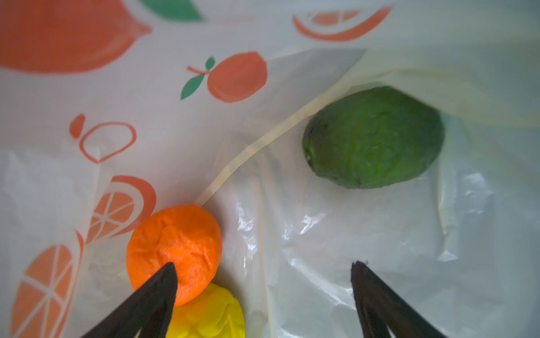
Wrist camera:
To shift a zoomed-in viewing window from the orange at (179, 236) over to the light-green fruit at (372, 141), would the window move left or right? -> Right
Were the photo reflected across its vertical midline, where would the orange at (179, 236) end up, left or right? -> Right
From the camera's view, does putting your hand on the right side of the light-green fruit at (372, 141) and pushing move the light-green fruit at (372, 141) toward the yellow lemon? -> Yes
